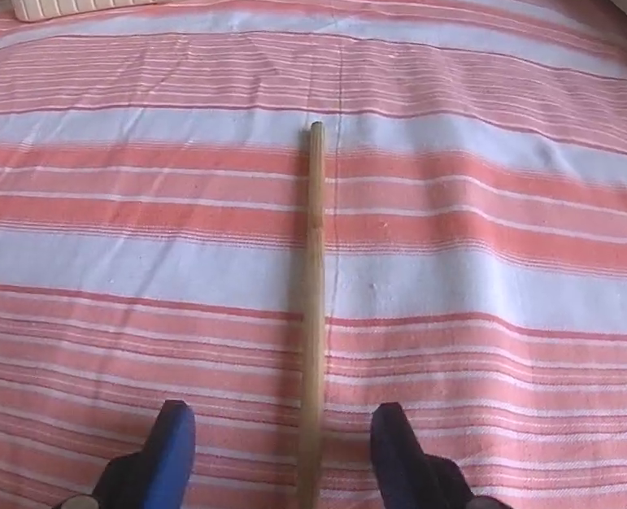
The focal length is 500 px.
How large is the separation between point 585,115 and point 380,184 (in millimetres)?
138

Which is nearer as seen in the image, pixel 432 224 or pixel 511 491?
pixel 511 491

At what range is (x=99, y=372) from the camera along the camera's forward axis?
0.440ft

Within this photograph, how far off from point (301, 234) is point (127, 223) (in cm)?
6.4

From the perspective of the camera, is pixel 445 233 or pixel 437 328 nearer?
pixel 437 328

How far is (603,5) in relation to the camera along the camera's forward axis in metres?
0.376

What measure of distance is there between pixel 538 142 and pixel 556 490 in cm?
15.8

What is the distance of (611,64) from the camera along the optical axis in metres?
0.284

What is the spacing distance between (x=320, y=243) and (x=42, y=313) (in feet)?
0.317

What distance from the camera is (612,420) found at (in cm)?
12.9

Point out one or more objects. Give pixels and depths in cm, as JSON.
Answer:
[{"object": "wooden chopstick", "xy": [314, 304], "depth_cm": 15.1}]

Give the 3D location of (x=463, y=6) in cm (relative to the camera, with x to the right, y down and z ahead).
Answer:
(10.9, -17.7, 31.6)

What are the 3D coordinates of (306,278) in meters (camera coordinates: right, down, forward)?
(-0.002, 0.008, 0.159)

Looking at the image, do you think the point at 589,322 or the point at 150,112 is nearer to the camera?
the point at 589,322

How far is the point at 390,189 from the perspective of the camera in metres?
0.188

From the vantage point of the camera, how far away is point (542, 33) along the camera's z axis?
0.989ft

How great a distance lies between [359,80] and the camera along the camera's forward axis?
0.241m

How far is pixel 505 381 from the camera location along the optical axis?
13.7cm
